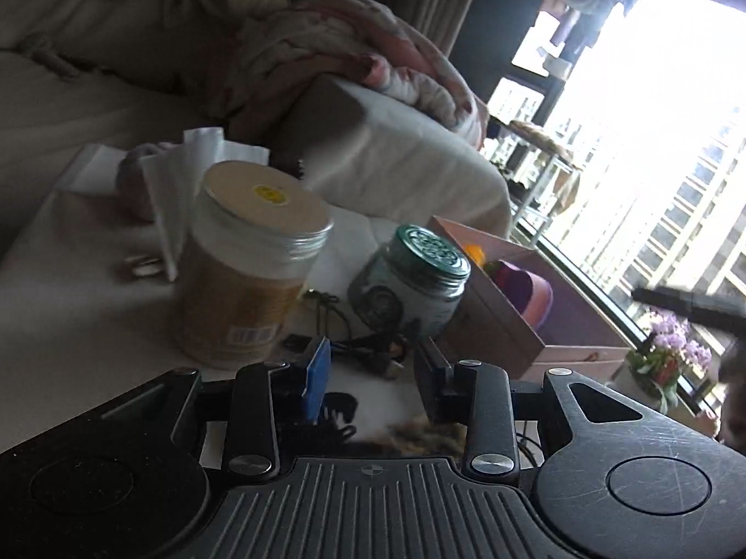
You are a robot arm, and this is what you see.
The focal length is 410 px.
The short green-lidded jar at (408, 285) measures 2.9 inches across.
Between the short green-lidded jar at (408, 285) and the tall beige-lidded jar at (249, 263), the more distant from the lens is the short green-lidded jar.
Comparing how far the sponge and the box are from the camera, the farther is the sponge.
